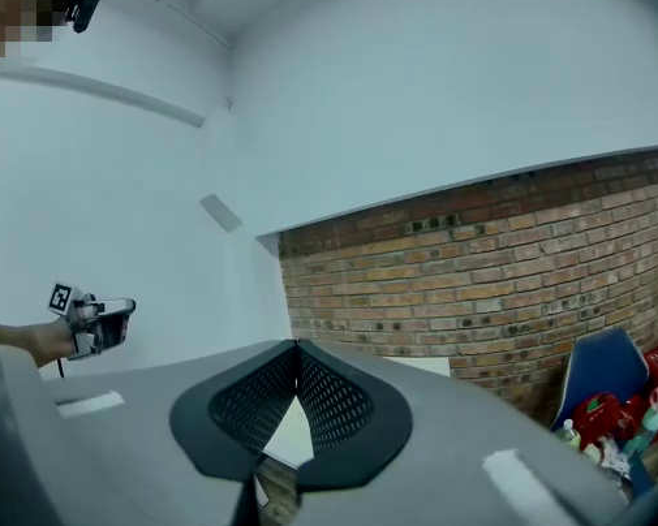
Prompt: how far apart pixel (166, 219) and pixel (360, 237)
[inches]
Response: About 35.0 in.

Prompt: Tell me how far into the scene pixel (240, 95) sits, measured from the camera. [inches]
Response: About 35.7 in.

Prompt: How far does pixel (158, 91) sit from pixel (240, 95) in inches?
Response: About 20.3 in.

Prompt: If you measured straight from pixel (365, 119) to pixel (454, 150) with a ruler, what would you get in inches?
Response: About 13.6 in.

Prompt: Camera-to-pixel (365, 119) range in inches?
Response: About 25.5 in.

